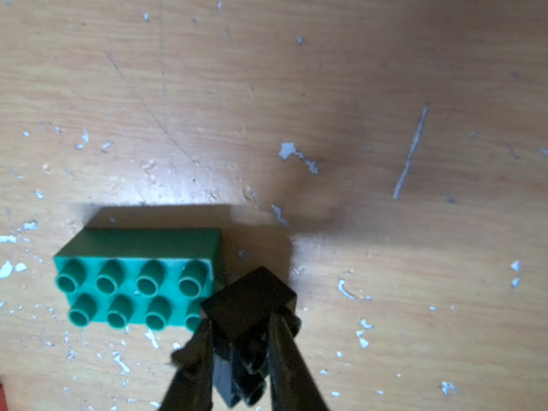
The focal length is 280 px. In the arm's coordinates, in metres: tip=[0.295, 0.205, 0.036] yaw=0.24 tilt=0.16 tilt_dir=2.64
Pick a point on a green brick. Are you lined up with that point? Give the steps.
Green brick: pixel (135, 276)
Going straight down, the gripper lands at: (235, 332)
Error right in the picture ~ -0.037 m
Error up in the picture ~ 0.013 m
Picture right, in the arm's axes = (cos(yaw), sin(yaw)) = (cos(0.24), sin(0.24)) = (0.971, 0.238)
Picture up, in the arm's axes = (-sin(yaw), cos(yaw)) = (-0.238, 0.971)
Move = error right * picture right + error up * picture up = -0.037 * (0.971, 0.238) + 0.013 * (-0.238, 0.971) = (-0.039, 0.004) m
New position = tip + move = (0.295, 0.205) + (-0.039, 0.004) = (0.256, 0.209) m
Distance to move = sqrt((-0.039)**2 + 0.004**2) = 0.039 m
Lined up (within 0.02 m)? 0.039 >= 0.02, so no
